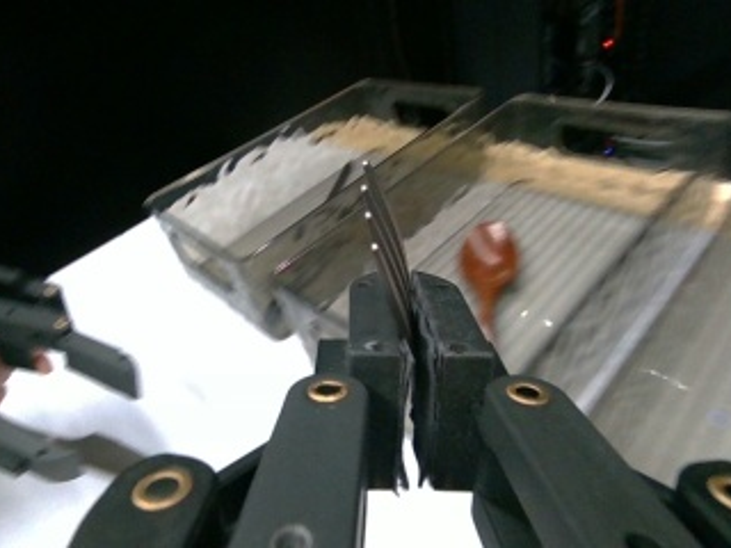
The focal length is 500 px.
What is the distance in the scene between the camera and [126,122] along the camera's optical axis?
91.8 cm

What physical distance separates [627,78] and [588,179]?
1438 mm

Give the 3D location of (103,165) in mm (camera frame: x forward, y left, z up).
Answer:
(905, 487, 202)

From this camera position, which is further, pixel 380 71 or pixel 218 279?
pixel 380 71

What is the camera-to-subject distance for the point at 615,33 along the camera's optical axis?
5.068 feet

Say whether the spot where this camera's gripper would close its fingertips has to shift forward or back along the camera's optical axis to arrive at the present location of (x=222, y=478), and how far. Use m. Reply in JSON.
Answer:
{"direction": "back", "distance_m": 0.053}

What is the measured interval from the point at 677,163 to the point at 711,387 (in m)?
0.160

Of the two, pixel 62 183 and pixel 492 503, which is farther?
pixel 62 183

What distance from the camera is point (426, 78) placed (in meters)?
1.480

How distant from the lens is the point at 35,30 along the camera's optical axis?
0.765m

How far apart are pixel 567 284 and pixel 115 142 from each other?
87.1 cm

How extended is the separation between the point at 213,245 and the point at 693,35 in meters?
1.496

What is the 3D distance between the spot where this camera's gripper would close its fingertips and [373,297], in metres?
0.018

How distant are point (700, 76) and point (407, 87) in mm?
1245

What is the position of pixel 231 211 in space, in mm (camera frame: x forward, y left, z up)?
(458, 124, 58)

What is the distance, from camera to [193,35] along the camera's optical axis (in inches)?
38.50

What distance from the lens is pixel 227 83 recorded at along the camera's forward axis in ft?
3.503

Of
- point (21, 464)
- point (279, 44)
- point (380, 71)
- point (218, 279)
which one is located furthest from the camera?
point (380, 71)

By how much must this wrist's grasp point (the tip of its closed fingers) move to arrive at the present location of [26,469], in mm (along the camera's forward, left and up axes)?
(81, 142, -72)

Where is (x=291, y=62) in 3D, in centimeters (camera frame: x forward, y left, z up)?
(119.1, 18.0, 51.1)

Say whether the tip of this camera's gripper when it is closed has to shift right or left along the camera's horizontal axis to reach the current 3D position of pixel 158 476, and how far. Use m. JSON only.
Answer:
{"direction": "left", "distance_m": 0.028}

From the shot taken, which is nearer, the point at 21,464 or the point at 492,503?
the point at 492,503

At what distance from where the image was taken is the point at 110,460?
0.302 m

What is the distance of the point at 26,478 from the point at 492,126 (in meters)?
0.409

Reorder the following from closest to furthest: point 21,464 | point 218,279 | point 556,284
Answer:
point 21,464
point 556,284
point 218,279

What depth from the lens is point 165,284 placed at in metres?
0.443

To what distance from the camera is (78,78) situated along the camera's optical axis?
0.834 metres
